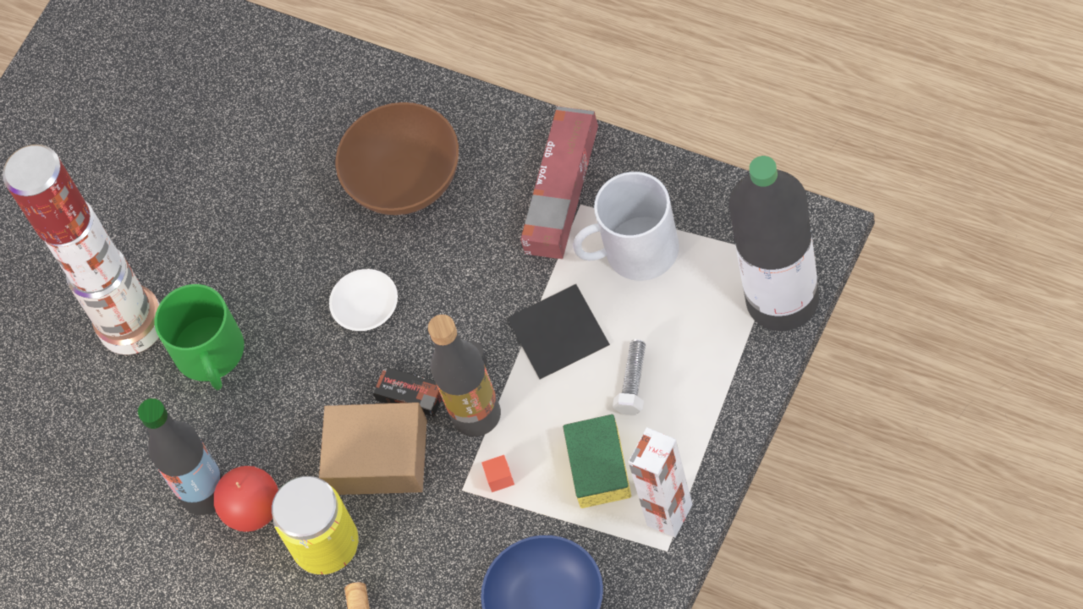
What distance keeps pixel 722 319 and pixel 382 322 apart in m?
0.41

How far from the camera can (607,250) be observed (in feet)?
10.50

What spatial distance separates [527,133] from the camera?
3.34 meters

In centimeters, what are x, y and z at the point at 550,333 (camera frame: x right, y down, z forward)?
(1.1, 3.5, 320.4)

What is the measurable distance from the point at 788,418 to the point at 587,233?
0.86 m

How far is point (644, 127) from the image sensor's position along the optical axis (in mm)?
4183

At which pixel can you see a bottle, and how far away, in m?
[180, 458], 3.037 m

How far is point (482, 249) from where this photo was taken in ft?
10.75

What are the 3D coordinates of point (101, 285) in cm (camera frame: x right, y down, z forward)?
(-52.0, -2.3, 314.8)

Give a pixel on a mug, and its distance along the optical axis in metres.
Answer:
[633, 227], 3.253 metres

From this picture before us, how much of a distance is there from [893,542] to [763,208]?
3.300 feet

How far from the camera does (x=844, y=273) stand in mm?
3188

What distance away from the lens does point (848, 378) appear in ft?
12.90

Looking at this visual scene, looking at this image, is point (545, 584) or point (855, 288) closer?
point (545, 584)

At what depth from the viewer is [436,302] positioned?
325.1cm

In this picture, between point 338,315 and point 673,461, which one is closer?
point 673,461

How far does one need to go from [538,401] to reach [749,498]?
78.0cm

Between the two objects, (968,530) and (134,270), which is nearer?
(134,270)

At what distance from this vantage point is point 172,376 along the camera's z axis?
3.26 metres
